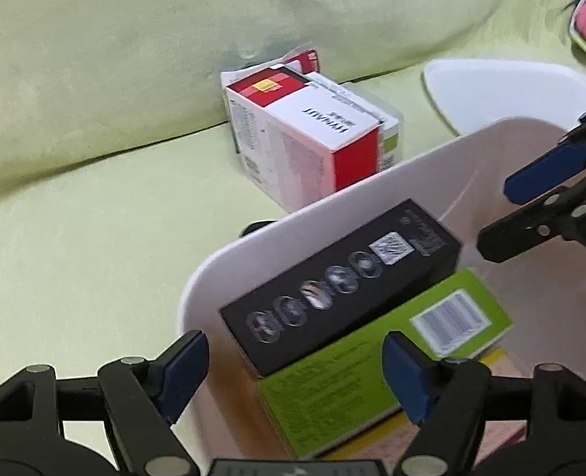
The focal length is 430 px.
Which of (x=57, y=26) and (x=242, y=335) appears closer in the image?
(x=242, y=335)

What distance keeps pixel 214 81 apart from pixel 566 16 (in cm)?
59.4

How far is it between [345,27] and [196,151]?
216 mm

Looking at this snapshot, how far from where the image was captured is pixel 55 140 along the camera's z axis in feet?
1.374

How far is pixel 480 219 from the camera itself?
12.48 inches

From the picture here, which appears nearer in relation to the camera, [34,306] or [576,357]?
[576,357]

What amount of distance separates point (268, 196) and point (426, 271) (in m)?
0.219

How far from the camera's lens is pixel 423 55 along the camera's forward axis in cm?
52.9

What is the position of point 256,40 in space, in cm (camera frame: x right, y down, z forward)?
(-3.9, -20.5, 41.8)

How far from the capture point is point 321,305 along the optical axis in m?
0.208

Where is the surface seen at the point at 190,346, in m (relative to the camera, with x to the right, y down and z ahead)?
(-0.029, 0.031, 0.120)

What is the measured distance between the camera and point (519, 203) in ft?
0.743

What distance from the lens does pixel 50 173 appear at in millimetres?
464

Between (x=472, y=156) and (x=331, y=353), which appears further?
(x=472, y=156)

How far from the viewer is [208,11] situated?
0.377 meters

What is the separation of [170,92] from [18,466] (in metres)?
0.428

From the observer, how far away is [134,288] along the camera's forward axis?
357 millimetres

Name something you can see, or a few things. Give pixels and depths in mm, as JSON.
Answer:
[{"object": "long black box", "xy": [344, 284], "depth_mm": 214}, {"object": "white lid", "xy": [501, 92], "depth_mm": 482}, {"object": "green box", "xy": [356, 383], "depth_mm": 182}, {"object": "white bin", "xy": [356, 203], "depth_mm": 231}, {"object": "red-and-white HYNAUT box", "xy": [315, 144], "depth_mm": 283}]
